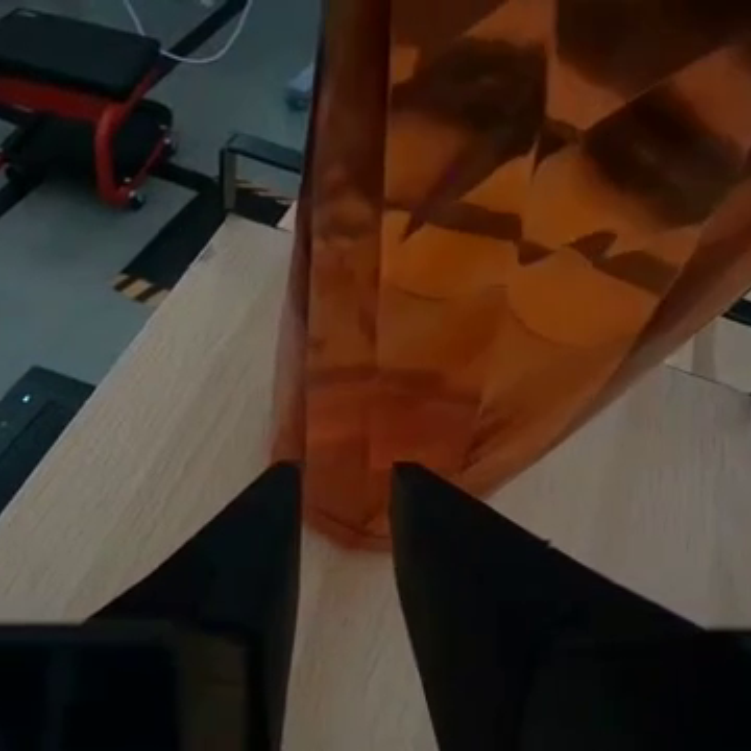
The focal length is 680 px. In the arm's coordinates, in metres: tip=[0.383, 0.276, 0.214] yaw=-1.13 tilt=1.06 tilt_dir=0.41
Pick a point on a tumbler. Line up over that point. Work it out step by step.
Tumbler: at (501, 232)
Where the gripper would land: (326, 651)
Gap right in the image ≈ 0.021 m
Gap up in the image ≈ 0.031 m
Image right, in the arm's axes = (cos(yaw), sin(yaw)) = (cos(-1.13), sin(-1.13)) = (0.427, -0.904)
Image up, in the arm's axes = (-sin(yaw), cos(yaw)) = (0.904, 0.427)
Move = gap right × image right + gap up × image up = 0.021 × (0.427, -0.904) + 0.031 × (0.904, 0.427) = (0.037, -0.006) m
Goal = tip + move = (0.383, 0.276) + (0.037, -0.006) = (0.420, 0.270) m
Length of the move = √(0.037² + (-0.006)²) = 0.037 m
Lined up before moving (within 0.02 m)? 0.037 ≥ 0.02, so no
